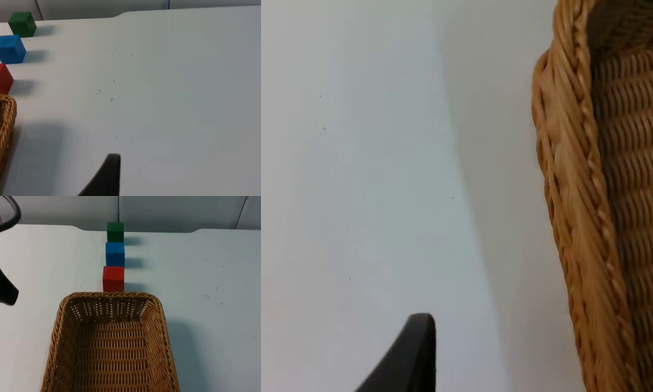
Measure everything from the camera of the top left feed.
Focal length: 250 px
> What's the minimum gripper opening that fits around the green cube at [21, 24]? Measure in cm.
7.1 cm.
> Say how far the blue cube at [11, 49] is from the green cube at [21, 24]. Measure in cm.
11.1 cm.
> How far does the camera sit from the blue cube at [11, 49]? Measure in cm.
58.8 cm.
